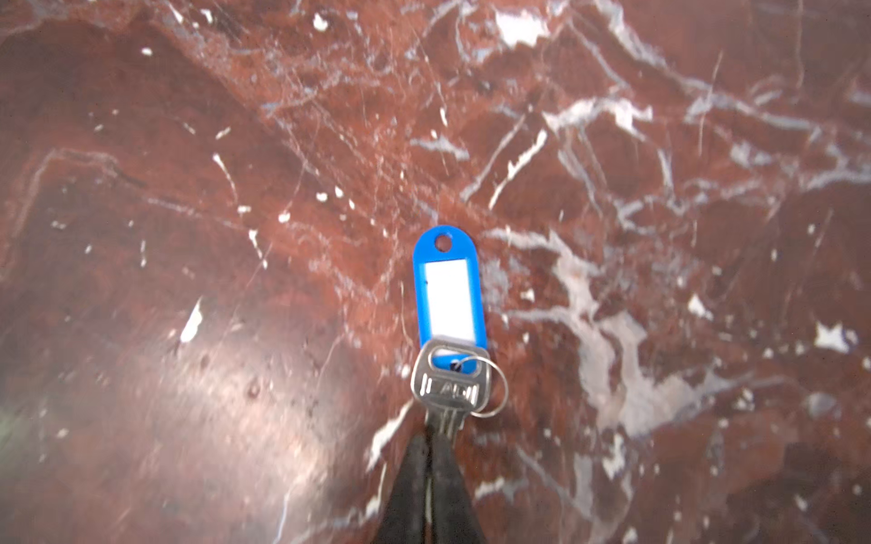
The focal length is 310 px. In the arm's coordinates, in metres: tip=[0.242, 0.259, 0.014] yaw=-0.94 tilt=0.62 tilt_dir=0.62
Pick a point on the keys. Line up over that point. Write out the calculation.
Keys: at (447, 383)
Going straight down, the gripper lands at: (420, 449)
Error right in the image ≈ 0.009 m
Error up in the image ≈ 0.017 m
Image right, in the arm's axes = (cos(yaw), sin(yaw)) = (cos(-0.94), sin(-0.94)) = (0.590, -0.808)
Image up, in the arm's axes = (-sin(yaw), cos(yaw)) = (0.808, 0.590)
Move = error right × image right + error up × image up = 0.009 × (0.590, -0.808) + 0.017 × (0.808, 0.590) = (0.019, 0.003) m
Goal = tip + move = (0.242, 0.259) + (0.019, 0.003) = (0.261, 0.262) m
Length of the move = √(0.019² + 0.003²) = 0.019 m
Lined up before moving (within 0.02 m)? 0.019 < 0.02, so yes
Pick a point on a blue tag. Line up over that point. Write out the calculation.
Blue tag: at (447, 293)
Going straight down, the gripper lands at: (420, 449)
Error right in the image ≈ 0.009 m
Error up in the image ≈ 0.045 m
Image right, in the arm's axes = (cos(yaw), sin(yaw)) = (cos(-0.94), sin(-0.94)) = (0.590, -0.808)
Image up, in the arm's axes = (-sin(yaw), cos(yaw)) = (0.808, 0.590)
Move = error right × image right + error up × image up = 0.009 × (0.590, -0.808) + 0.045 × (0.808, 0.590) = (0.042, 0.019) m
Goal = tip + move = (0.242, 0.259) + (0.042, 0.019) = (0.284, 0.278) m
Length of the move = √(0.042² + 0.019²) = 0.046 m
Lined up before moving (within 0.02 m)? 0.046 ≥ 0.02, so no
